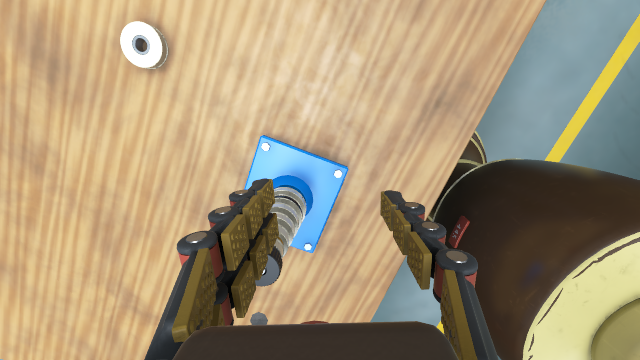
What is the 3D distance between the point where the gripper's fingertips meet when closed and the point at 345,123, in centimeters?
26.6

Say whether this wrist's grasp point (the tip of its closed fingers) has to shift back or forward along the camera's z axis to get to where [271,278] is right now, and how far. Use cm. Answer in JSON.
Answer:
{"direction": "forward", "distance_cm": 8.1}

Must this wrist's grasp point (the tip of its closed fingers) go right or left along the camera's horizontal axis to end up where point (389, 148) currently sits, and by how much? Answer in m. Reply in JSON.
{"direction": "right", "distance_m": 0.107}

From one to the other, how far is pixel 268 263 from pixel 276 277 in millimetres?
17

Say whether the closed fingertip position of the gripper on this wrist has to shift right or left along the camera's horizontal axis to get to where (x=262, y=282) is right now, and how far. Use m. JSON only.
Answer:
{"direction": "left", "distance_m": 0.061}

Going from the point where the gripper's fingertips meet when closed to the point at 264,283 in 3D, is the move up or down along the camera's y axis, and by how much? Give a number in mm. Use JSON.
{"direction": "down", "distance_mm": 77}

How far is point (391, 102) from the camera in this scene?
0.395 m

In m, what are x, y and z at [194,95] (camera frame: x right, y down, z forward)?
(-0.195, -0.132, 0.399)

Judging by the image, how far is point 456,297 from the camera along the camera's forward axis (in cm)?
8.3

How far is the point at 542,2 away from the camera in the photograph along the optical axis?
0.353 metres

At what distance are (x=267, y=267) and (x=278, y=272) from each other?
12mm

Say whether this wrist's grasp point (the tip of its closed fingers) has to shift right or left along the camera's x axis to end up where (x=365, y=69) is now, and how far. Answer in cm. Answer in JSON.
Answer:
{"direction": "right", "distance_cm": 6.3}

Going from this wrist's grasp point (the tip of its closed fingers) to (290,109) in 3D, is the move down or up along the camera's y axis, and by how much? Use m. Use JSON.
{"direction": "up", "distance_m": 0.134}

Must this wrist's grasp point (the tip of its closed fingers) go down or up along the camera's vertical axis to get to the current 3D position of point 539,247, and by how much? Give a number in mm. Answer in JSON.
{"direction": "down", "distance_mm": 68}

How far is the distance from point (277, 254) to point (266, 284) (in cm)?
3.1

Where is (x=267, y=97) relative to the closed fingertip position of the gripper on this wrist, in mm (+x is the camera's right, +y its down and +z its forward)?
(-87, -151, 230)

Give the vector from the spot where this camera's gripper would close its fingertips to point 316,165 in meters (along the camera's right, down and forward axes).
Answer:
(-0.011, -0.047, 0.245)

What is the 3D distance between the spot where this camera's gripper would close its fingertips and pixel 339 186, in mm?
255

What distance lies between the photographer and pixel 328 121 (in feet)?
1.330

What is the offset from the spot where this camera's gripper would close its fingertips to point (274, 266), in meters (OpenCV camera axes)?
(-0.048, 0.059, 0.077)
